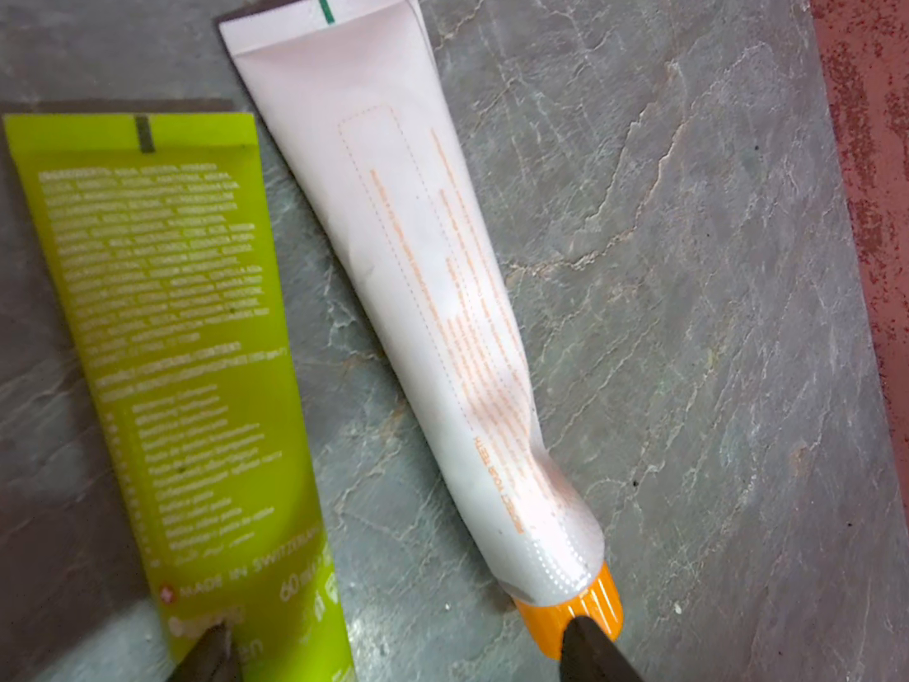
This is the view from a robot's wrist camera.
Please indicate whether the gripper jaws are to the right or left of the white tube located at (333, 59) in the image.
right
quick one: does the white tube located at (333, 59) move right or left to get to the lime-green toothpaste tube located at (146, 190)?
left
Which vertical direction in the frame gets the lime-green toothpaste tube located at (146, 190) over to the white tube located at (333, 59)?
up
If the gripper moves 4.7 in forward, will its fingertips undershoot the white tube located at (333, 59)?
No
